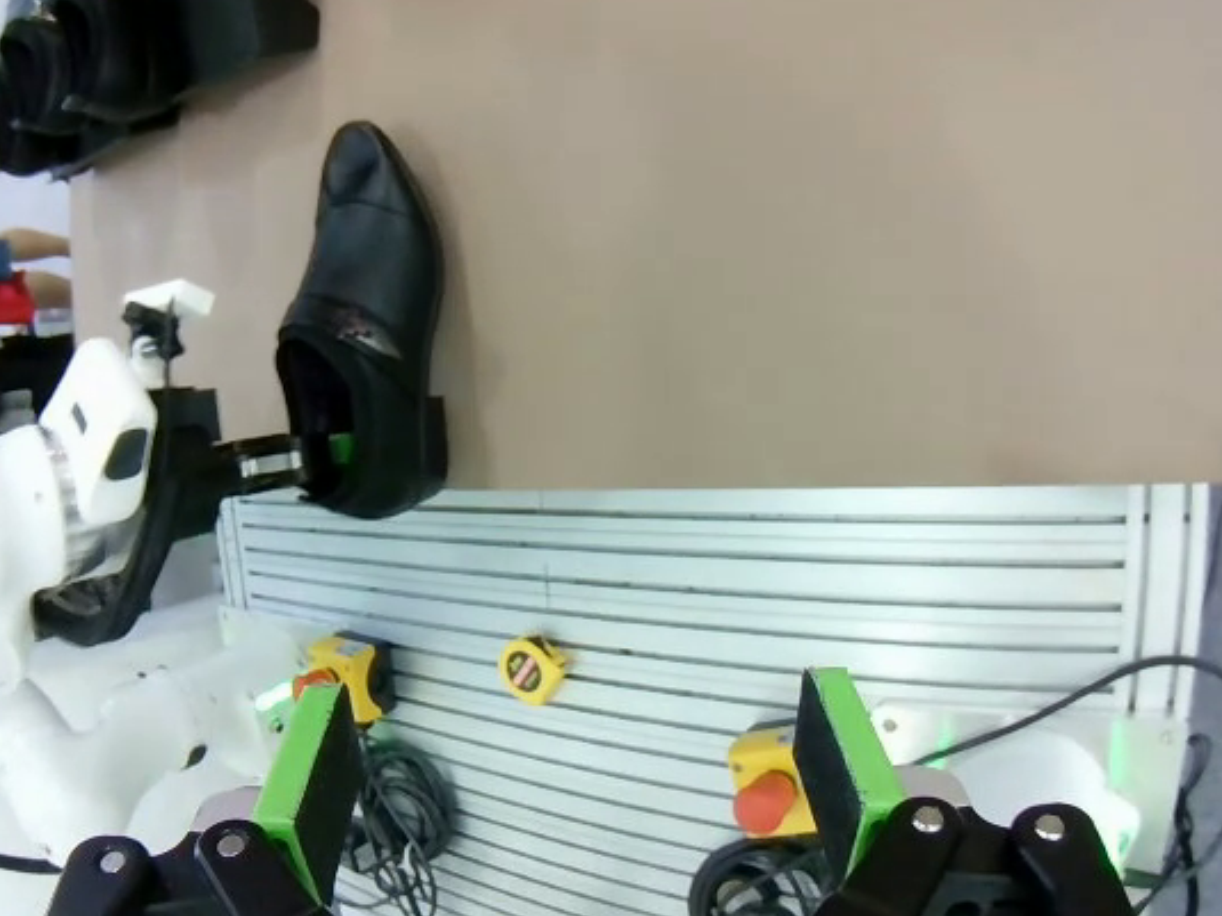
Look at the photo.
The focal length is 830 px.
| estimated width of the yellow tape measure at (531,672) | 6.2 centimeters |
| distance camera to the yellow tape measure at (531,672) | 73.6 centimeters |
